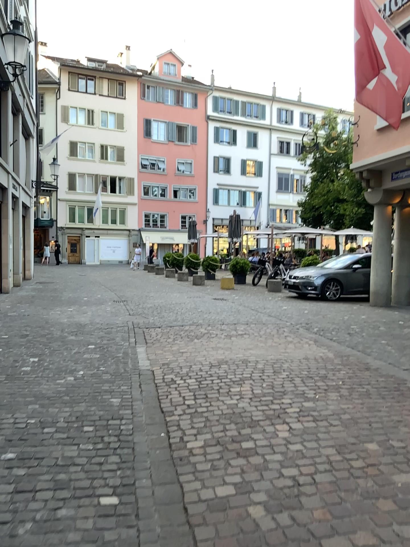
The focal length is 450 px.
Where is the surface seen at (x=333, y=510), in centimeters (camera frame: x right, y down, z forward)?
(65, 122, 228)

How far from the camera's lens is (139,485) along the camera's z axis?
8.50 feet

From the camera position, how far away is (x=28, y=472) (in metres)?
2.70

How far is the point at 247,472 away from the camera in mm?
2705

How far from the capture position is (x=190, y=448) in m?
3.05

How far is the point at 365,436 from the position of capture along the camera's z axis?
10.5ft

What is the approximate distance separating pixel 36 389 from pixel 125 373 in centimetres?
94

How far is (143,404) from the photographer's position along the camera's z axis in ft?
13.0

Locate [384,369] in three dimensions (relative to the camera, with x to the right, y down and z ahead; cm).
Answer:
(196, 111, 494)

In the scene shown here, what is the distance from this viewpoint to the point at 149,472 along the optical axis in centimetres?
274

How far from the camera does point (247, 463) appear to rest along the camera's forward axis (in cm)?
281

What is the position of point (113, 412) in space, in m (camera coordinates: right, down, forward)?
(-0.75, 1.19, 3.73)

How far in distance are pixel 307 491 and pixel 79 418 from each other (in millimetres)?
1899

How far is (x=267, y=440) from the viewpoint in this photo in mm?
3145
